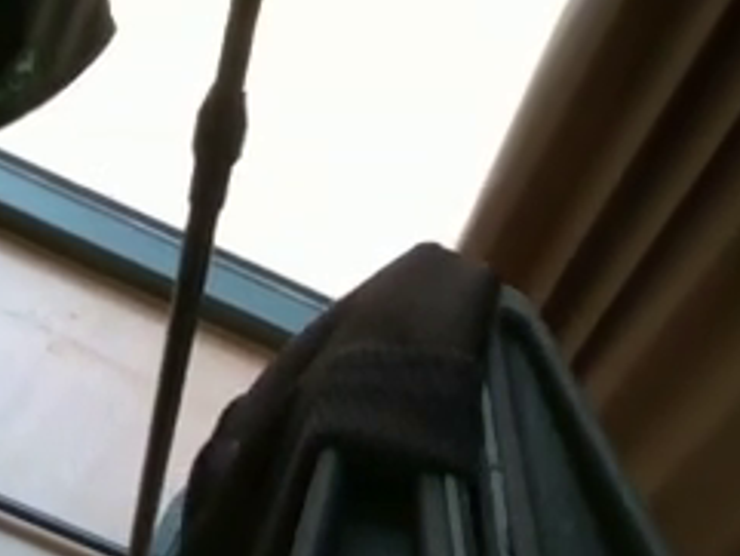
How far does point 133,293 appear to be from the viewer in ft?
5.129

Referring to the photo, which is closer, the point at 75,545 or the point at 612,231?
the point at 612,231

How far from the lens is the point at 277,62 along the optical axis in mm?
1358

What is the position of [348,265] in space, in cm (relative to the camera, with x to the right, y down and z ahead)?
(-2.9, -1.8, 155.2)

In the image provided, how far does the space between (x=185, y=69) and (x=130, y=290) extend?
1.185 feet

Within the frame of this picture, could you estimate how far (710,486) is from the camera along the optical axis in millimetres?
1128

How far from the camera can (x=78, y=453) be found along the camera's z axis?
1372mm

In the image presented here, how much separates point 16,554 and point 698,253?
910 millimetres

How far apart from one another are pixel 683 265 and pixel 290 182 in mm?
706

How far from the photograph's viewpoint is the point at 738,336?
0.952 meters

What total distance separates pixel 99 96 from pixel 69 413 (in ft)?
1.541

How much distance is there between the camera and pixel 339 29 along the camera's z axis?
1.287 meters

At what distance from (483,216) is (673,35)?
253 mm

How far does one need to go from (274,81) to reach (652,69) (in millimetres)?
659

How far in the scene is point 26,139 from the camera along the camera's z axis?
62.65 inches

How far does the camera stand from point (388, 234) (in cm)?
148.2

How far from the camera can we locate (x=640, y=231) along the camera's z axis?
913 mm

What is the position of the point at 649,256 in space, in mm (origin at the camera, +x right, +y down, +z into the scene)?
(263, -20, 935)

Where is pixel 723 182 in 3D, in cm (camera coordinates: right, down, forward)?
(30.3, -8.1, 85.7)
